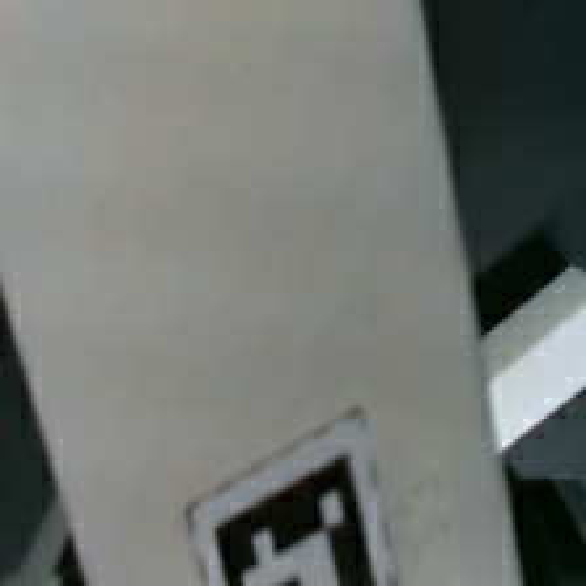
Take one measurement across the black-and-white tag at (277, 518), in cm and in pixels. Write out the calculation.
Real size ≈ 2.6 cm
Edges: (194, 535), (379, 498)
Size in the image = √((379 - 194)² + (535 - 498)²) = 189 px
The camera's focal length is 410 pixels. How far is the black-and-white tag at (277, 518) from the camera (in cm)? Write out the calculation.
Distance = focal length × real size / size in the image = 410 × 2.6 / 189 = 5.6 cm
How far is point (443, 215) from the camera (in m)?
0.051
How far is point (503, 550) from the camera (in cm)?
5.6
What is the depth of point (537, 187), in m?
0.212
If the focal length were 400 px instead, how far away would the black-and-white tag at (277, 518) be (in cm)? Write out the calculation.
Distance = focal length × real size / size in the image = 400 × 2.6 / 189 = 5.5 cm
